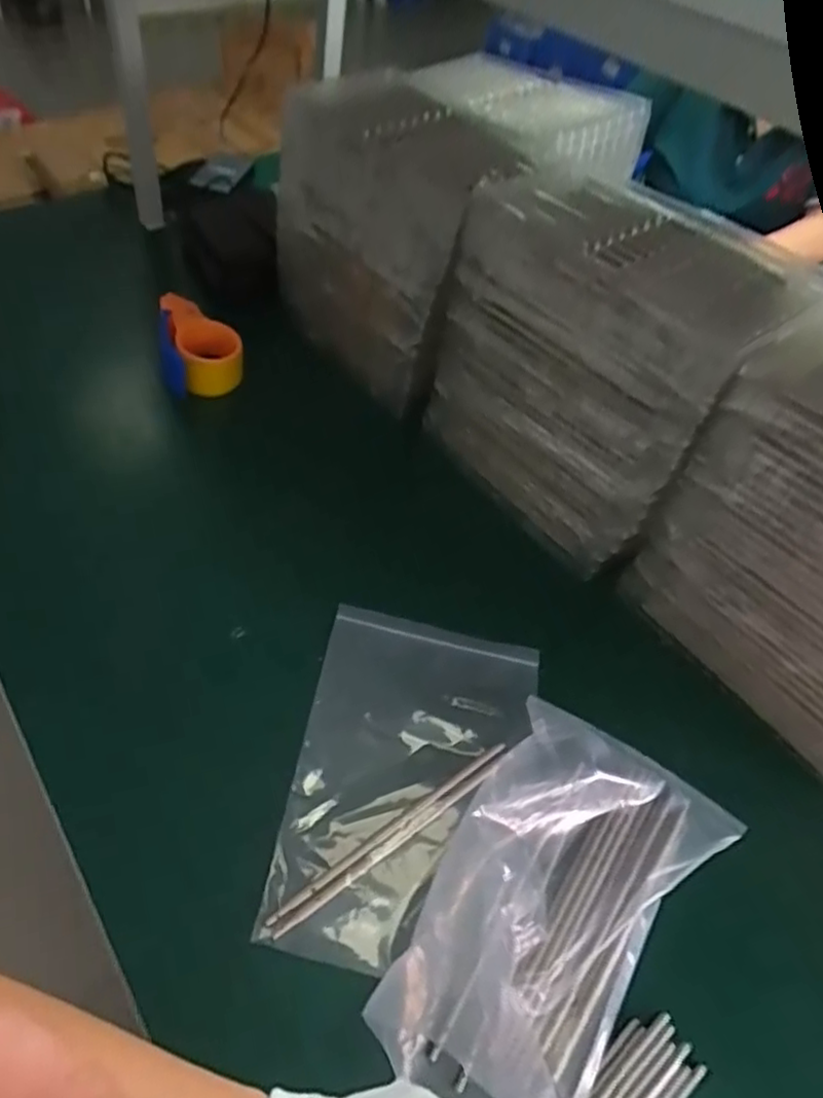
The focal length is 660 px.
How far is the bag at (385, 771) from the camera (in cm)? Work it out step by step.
Edge pixels: (444, 630), (352, 971)
Real size ~ 30.3 cm
Apparent size = sqrt((444 - 352)**2 + (971 - 630)**2) = 353 px
Distance from the camera = focal length * real size / apparent size = 660 * 30.3 / 353 = 56.7 cm
